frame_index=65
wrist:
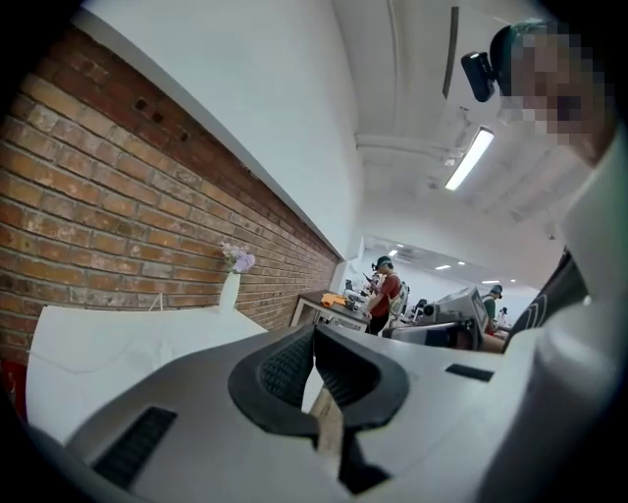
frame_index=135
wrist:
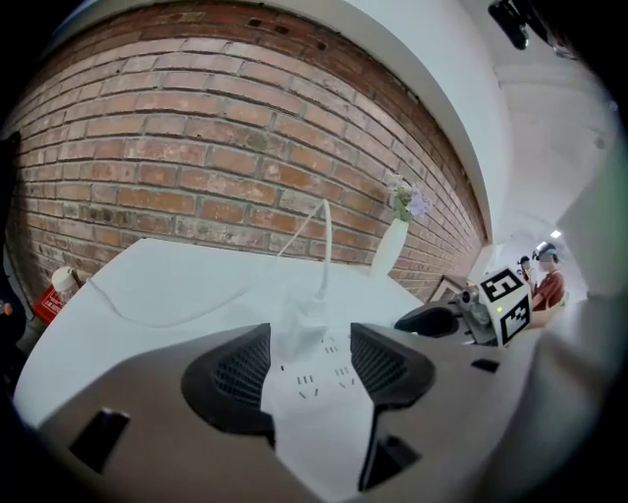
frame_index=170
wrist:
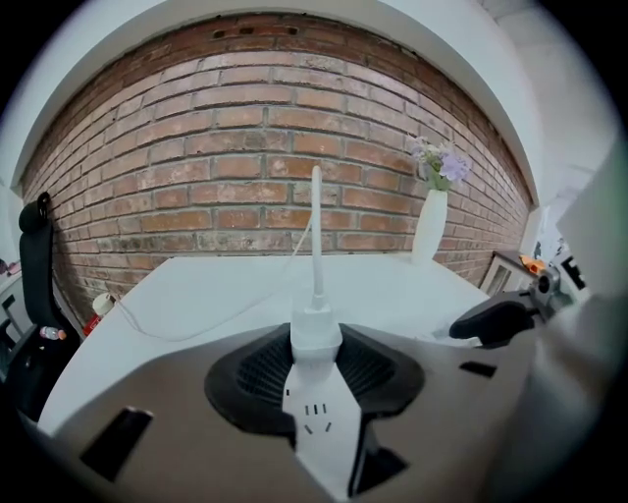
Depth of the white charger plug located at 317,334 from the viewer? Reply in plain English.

I'd say 85mm.

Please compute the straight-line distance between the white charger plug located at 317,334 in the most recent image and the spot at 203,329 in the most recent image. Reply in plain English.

Around 186mm.

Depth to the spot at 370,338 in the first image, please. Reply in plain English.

It's about 87mm away.

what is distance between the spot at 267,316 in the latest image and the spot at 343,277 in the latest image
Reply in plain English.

Just about 178mm.

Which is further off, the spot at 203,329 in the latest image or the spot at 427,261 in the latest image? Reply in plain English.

The spot at 427,261 in the latest image, I'd say.

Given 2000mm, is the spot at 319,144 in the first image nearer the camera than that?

yes

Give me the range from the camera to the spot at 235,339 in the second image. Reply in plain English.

Estimated at 69mm.

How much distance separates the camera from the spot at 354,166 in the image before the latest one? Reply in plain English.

Estimated at 392mm.

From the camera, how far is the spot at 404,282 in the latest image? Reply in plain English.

Somewhere near 304mm.

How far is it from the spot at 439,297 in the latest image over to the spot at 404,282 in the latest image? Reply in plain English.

Somewhere around 83mm.

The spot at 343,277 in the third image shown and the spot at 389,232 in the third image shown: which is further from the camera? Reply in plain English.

The spot at 389,232 in the third image shown is deeper.

